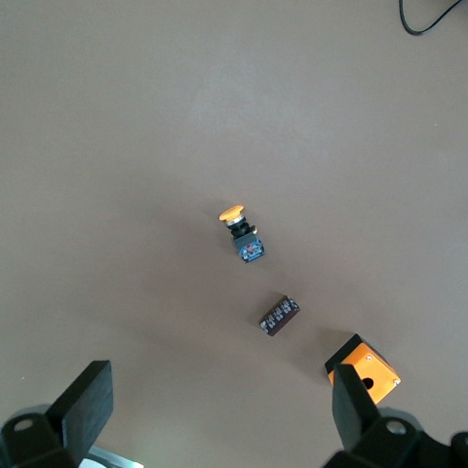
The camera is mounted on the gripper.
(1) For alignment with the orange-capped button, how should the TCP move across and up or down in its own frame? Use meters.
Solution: right 0.000, then up 0.019
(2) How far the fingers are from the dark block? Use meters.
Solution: 0.420
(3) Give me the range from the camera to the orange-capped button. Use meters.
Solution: 0.547
